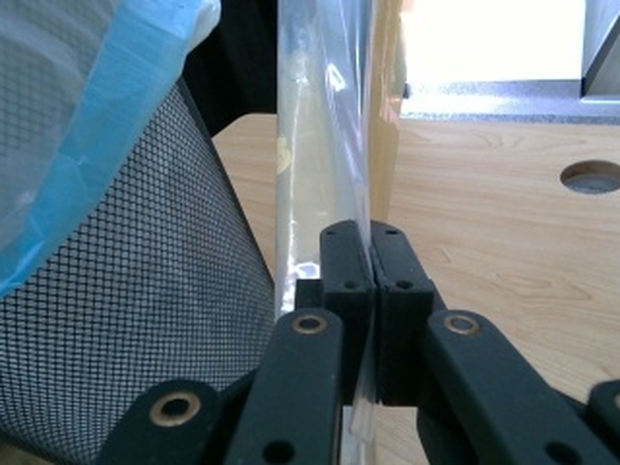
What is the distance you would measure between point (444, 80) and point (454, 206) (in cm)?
164.9

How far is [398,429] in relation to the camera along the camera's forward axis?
0.250m

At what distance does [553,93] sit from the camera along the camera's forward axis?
5.183 ft

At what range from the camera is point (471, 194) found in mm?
387

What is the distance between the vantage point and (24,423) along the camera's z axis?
195 mm

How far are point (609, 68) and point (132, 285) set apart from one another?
200.8cm

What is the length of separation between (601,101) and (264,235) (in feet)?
5.144

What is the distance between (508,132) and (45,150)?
1.420ft

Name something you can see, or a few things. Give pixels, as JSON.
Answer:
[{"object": "mesh bin", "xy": [146, 320]}, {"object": "clear sheet", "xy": [324, 146]}]

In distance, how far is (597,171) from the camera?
36.7 centimetres

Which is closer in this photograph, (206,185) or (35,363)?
(35,363)

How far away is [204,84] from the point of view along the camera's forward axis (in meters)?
1.476

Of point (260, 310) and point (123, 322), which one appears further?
point (260, 310)

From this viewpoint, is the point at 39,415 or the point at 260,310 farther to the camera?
the point at 260,310

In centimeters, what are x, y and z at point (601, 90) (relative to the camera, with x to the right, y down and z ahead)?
(108.9, -53.2, 152.6)

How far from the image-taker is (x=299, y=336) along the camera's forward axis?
0.224 ft

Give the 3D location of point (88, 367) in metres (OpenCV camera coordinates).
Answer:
(-0.102, 0.062, 0.197)

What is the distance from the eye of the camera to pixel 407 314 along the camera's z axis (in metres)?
0.078
